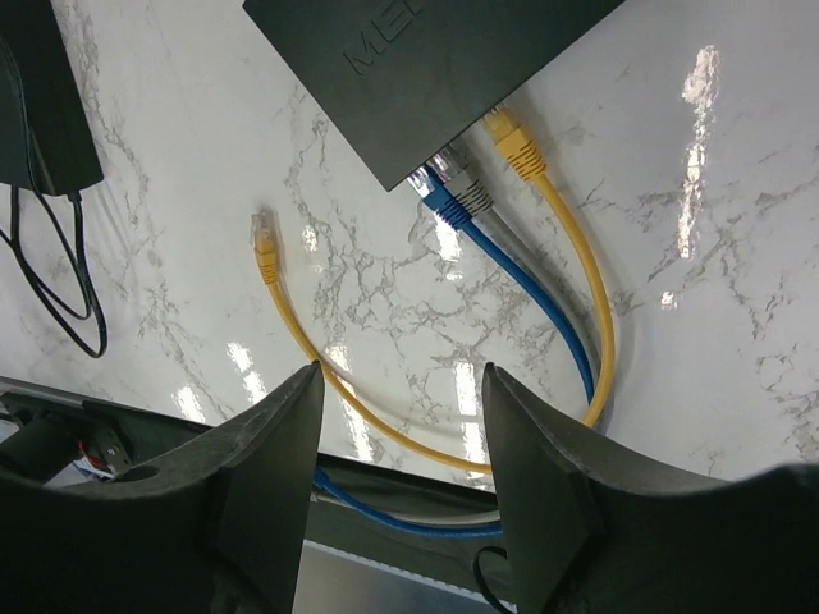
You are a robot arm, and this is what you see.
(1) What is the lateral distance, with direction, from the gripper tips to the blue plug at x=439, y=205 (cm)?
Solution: 1.8 centimeters right
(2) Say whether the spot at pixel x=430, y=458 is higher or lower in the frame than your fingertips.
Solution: lower
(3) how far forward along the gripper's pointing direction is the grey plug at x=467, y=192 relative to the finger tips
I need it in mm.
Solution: roughly 105 millimeters
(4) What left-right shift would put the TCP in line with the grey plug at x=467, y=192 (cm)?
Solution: 3.0 centimeters right
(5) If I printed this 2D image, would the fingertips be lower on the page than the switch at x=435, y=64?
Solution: yes
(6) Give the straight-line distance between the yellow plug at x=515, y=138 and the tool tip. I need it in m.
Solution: roughly 0.116 meters
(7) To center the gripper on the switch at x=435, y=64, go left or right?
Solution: right
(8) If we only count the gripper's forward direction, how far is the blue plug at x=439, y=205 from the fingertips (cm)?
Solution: roughly 10.6 centimeters
